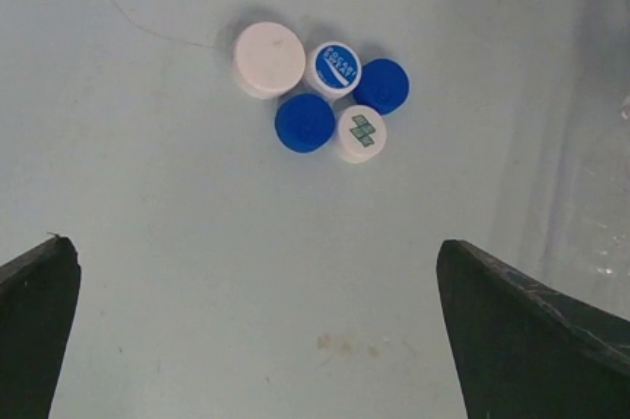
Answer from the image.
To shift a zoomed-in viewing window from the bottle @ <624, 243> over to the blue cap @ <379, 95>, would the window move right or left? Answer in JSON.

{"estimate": "left"}

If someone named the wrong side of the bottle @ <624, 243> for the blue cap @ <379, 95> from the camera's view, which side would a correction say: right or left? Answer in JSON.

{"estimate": "left"}

